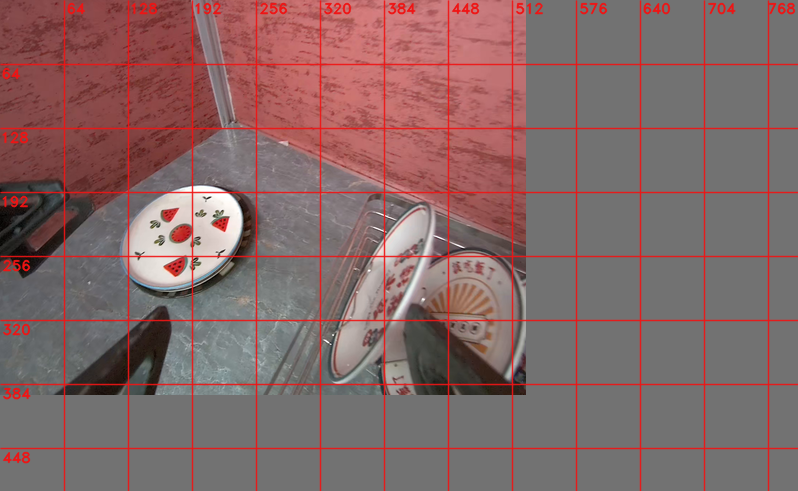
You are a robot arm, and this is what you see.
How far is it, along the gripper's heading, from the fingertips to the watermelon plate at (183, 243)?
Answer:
Approximately 27.1 centimetres
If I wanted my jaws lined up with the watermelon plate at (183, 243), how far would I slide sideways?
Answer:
Left: 17.1 centimetres
